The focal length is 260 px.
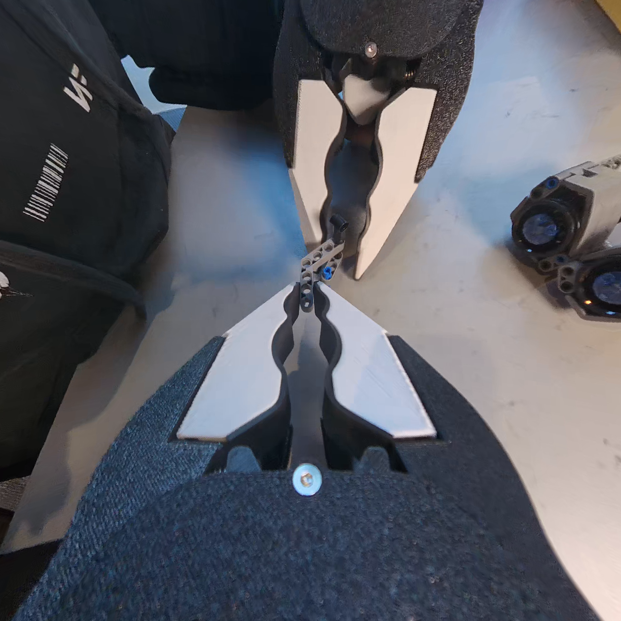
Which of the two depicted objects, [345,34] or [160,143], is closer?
[345,34]

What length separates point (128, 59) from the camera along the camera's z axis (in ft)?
1.155

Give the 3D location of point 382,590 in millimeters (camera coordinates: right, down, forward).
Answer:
(11, 42, 39)

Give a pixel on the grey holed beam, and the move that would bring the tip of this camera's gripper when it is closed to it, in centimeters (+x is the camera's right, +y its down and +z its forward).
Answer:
[319, 260], offset (0.5, -1.5, 0.1)

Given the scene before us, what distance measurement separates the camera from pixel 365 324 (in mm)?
102

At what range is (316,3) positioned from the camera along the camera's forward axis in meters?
0.118

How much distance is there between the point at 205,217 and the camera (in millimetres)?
231

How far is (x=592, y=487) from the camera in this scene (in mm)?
119

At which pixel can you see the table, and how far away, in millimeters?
(470, 336), 153 millimeters

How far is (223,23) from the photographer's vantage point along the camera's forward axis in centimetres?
21.9

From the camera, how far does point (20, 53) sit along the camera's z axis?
151 millimetres

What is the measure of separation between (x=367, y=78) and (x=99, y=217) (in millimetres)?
185

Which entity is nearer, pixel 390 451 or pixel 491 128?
pixel 390 451

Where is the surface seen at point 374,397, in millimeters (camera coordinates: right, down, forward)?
(18, 24, 73)

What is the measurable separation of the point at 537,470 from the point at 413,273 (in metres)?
0.119

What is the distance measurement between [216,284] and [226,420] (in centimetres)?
15.4

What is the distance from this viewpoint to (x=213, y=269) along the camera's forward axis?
0.208 m

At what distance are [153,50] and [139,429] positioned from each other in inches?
13.48

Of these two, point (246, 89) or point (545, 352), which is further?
point (246, 89)
